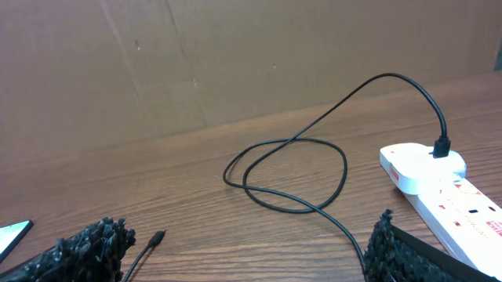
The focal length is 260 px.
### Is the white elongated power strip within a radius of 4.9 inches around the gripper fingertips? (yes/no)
No

